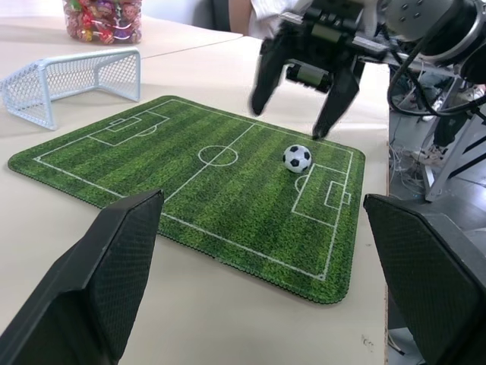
How wide is the soccer ball @ (297,158), for grasping purposes? Tell me briefly.
Probably around 2.5cm.
What distance separates the soccer ball @ (297,158) from the camera? Tell me briefly.
Estimated at 25.1cm.
